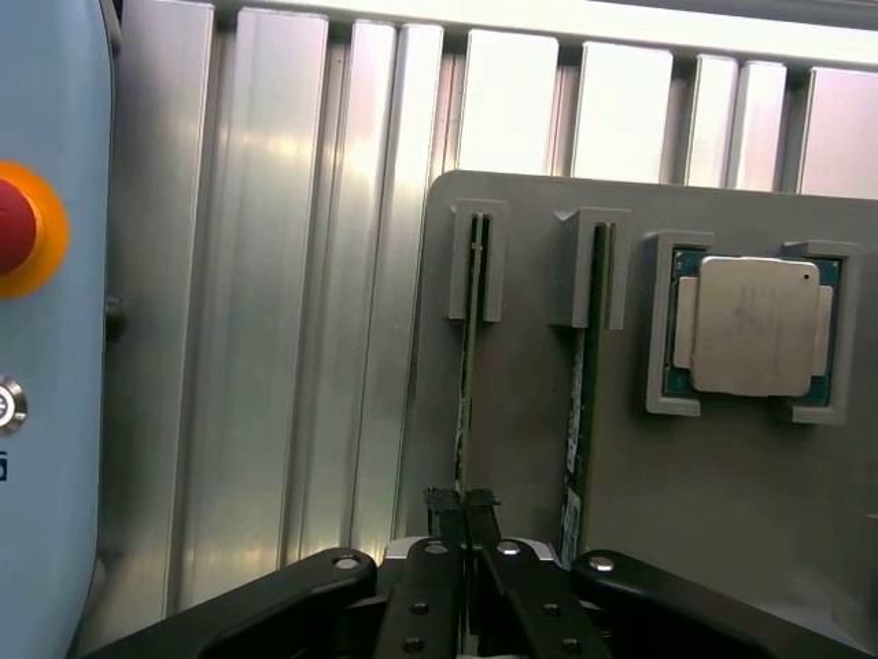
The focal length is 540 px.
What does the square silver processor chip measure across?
roughly 39 millimeters

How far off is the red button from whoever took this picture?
roughly 141 millimeters

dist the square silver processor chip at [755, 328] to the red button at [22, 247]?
roughly 212 millimeters

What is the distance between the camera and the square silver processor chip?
roughly 169 millimeters

